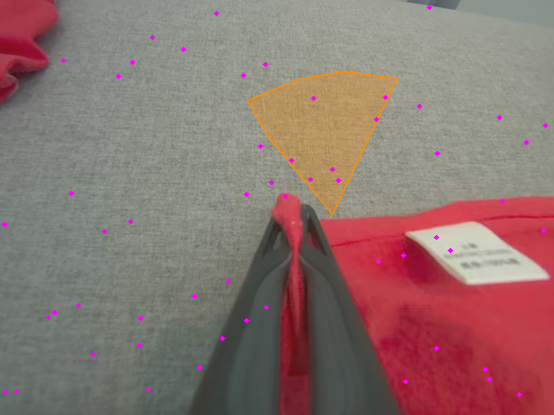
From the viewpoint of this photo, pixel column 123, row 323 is 8.9 cm away.
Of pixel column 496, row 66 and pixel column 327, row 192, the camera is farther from pixel column 496, row 66.
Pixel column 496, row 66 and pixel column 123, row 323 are 22.5 cm apart.
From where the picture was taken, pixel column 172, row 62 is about 13.6 cm away.
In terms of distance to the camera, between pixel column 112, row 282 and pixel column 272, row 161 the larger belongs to pixel column 272, row 161.
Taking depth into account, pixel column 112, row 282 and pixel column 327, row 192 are 8.2 cm apart.
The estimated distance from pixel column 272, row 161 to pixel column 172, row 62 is 7.4 cm.
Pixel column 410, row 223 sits 10.9 cm from the camera.
